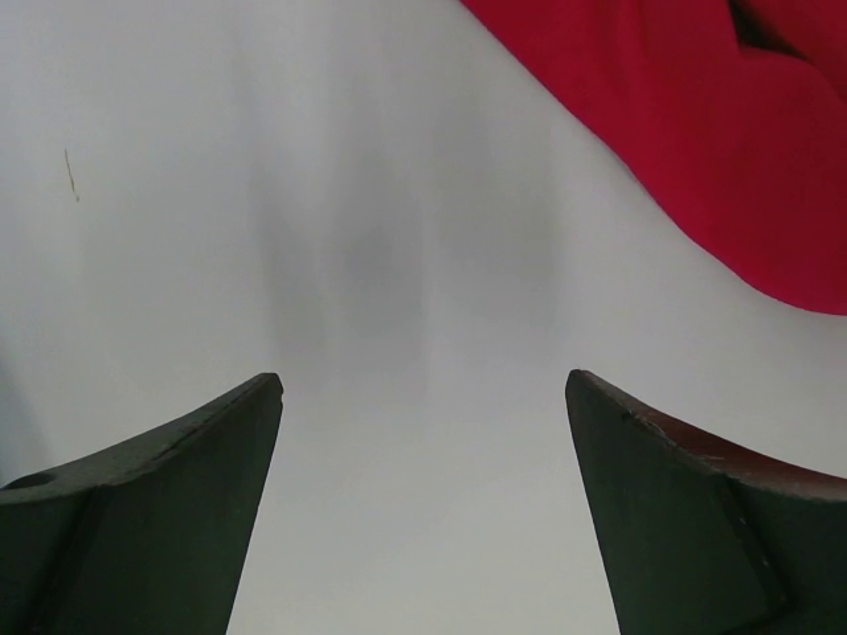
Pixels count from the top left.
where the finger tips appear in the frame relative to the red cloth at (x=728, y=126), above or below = below
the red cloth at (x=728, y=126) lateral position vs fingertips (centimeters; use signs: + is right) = 14.0
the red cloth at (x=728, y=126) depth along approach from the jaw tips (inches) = 5.4
